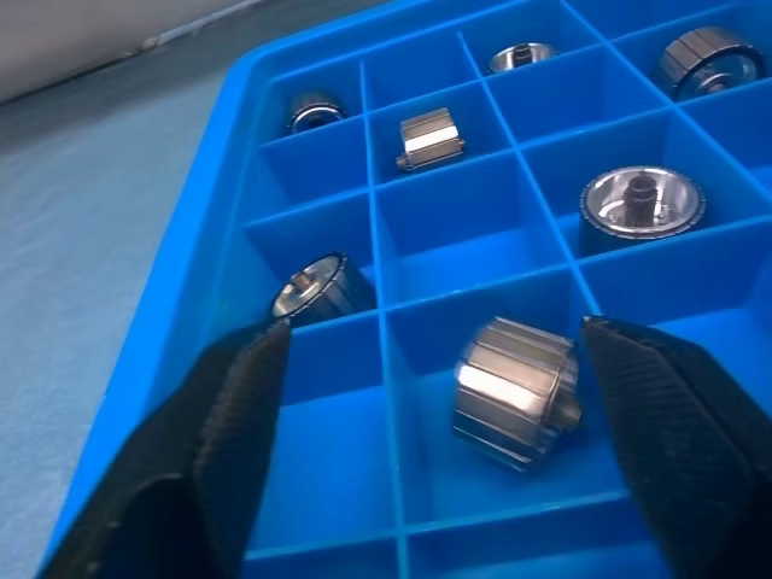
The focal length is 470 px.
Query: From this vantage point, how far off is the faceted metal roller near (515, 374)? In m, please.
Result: 0.11 m.
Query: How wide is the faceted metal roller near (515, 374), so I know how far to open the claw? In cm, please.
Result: 3 cm.
